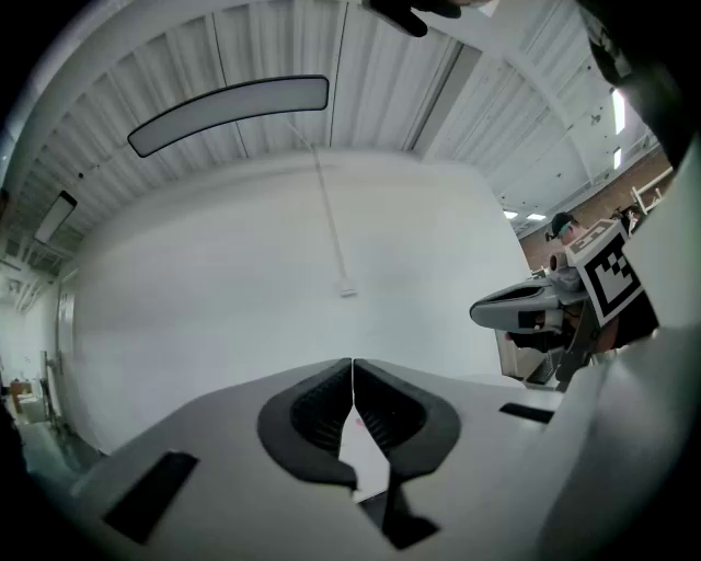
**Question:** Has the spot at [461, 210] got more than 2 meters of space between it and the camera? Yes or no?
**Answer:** no

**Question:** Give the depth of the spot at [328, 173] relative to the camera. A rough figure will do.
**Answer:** 1.14 meters

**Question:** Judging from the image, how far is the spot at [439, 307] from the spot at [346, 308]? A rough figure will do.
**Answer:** 0.58 meters

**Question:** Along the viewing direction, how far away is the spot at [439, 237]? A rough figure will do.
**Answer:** 1.11 meters

